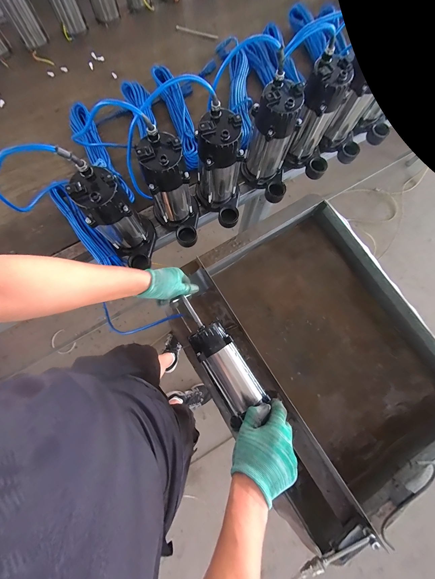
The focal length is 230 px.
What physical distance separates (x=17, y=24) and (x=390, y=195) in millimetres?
2185

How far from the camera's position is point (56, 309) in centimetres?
35.4

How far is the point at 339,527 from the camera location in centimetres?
50.6

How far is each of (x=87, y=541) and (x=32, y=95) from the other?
1158 mm

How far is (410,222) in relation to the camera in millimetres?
1708

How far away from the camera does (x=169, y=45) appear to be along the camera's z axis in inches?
31.23

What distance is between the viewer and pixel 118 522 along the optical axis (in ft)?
0.679

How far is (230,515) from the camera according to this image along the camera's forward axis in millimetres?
314

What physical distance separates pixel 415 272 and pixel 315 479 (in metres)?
1.620

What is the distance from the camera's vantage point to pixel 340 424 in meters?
0.643

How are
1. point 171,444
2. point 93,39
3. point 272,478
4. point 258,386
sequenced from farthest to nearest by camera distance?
point 93,39 → point 258,386 → point 171,444 → point 272,478

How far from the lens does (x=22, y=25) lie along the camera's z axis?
0.724 metres

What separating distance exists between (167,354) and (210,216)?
0.828 m

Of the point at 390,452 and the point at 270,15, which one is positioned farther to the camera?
the point at 270,15

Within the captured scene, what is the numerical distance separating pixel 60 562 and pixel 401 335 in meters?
0.811

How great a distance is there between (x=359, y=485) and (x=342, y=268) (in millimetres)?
614

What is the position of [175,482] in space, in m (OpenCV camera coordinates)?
(-0.073, 0.340, 0.396)

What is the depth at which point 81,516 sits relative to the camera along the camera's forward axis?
18.2 centimetres

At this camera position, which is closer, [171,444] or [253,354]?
[171,444]

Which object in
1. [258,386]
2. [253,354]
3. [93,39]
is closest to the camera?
[258,386]

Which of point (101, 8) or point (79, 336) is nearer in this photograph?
point (101, 8)

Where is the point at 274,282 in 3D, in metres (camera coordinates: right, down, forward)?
(0.207, -0.026, 0.818)

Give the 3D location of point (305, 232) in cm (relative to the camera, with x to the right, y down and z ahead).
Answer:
(30.9, -20.0, 78.7)
